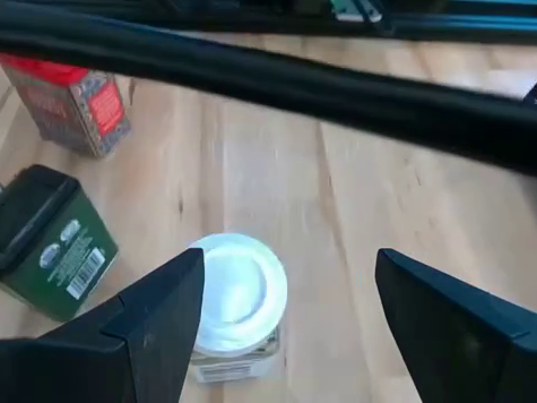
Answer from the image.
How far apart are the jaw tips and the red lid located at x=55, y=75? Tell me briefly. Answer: That's about 201mm.
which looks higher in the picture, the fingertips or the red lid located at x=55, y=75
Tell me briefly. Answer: In the picture, the red lid located at x=55, y=75 appears higher than the fingertips.
